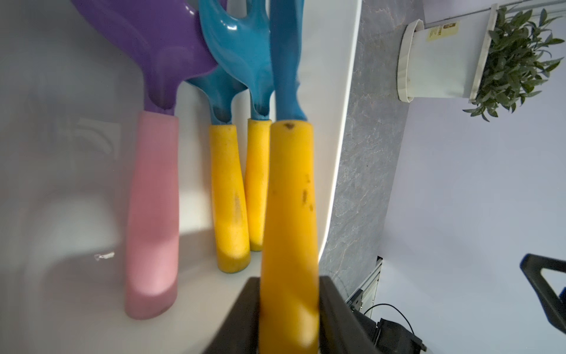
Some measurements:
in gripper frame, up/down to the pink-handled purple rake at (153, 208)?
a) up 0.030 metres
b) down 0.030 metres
a
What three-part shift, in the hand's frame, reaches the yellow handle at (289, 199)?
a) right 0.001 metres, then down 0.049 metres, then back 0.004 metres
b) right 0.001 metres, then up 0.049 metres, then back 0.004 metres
b
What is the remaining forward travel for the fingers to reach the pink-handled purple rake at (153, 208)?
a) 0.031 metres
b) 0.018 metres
b
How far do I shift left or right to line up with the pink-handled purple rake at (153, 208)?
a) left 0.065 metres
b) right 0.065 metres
a
